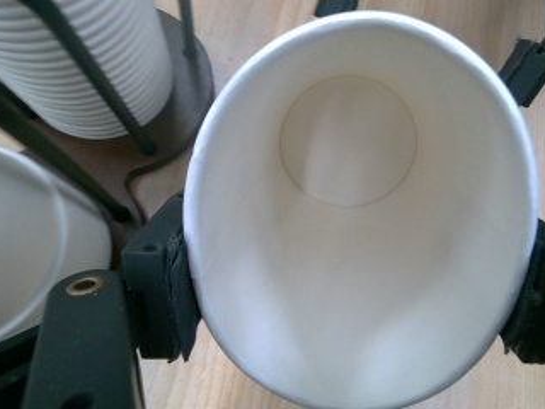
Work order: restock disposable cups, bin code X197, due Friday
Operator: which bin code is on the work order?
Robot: X197
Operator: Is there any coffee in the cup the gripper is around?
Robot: No, that cup is empty.
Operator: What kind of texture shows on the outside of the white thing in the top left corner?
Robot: Horizontal ridges
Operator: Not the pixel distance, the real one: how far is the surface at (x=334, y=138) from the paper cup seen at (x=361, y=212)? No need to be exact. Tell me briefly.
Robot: 28 millimeters
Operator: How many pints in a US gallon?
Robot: 8 pints
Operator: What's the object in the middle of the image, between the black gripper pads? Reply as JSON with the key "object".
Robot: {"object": "white paper cup"}
